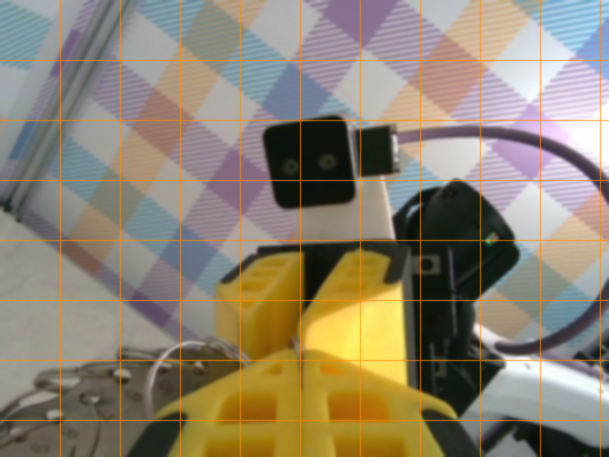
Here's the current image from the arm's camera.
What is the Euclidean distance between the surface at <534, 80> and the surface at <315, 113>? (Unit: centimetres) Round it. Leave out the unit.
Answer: 35
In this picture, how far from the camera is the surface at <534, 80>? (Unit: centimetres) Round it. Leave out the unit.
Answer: 58
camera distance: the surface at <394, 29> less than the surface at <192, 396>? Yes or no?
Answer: No
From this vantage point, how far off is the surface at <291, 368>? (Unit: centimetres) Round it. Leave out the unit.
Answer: 8
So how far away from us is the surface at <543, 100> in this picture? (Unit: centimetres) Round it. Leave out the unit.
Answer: 59
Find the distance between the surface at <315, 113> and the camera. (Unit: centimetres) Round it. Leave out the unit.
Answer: 64
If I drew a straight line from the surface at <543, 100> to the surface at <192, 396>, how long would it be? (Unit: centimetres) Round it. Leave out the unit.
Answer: 70
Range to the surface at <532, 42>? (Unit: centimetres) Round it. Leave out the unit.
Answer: 57
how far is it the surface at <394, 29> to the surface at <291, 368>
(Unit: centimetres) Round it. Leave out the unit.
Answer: 64
